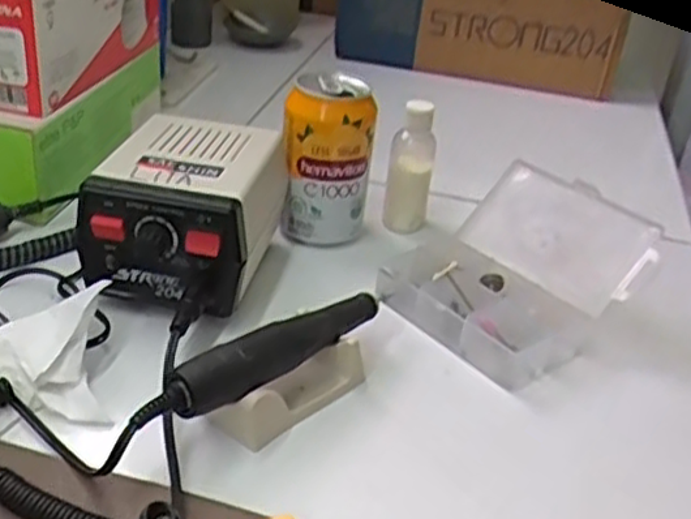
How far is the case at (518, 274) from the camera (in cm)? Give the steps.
Opposite edges: (595, 188), (444, 345)
Real size ≈ 14.0 cm
Size in pixels = √((595 − 444)² + (345 − 188)²) = 218 px
Focal length ≈ 830 px
Distance = focal length × real size / size in pixels = 830 × 14.0 / 218 = 53.3 cm
